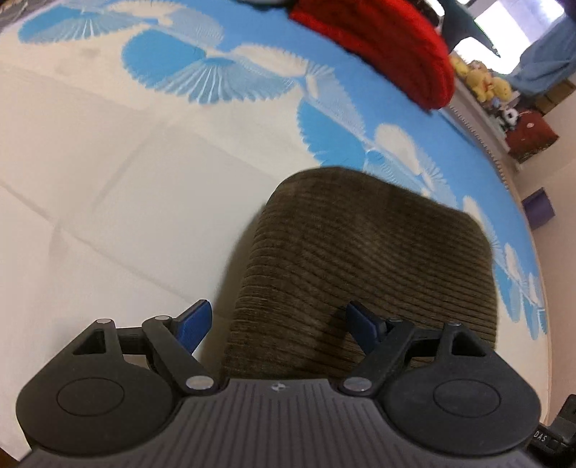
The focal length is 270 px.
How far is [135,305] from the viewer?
0.174 metres

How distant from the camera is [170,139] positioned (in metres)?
0.242

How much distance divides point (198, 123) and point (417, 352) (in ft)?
0.940

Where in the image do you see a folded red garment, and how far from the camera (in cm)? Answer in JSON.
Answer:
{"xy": [378, 47], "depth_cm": 57.8}

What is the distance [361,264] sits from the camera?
0.529ft

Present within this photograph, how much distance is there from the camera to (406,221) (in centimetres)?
18.1

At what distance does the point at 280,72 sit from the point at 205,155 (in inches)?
9.79

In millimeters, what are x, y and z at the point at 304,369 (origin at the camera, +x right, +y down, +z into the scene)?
(13, 71, 134)

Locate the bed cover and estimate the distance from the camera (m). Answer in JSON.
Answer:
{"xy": [107, 179], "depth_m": 0.196}

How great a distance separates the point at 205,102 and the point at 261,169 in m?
0.115

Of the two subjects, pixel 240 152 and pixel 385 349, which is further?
pixel 240 152

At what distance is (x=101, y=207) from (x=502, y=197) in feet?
4.444

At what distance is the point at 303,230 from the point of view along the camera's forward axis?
16.3 centimetres

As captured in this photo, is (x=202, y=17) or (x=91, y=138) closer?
(x=91, y=138)

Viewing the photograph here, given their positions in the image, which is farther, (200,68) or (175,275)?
(200,68)

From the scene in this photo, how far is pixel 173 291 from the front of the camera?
19.3 centimetres

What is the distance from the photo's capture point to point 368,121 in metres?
0.458

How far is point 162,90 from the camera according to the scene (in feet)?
0.857

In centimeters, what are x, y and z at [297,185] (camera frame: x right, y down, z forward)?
(1.2, -3.8, 18.1)
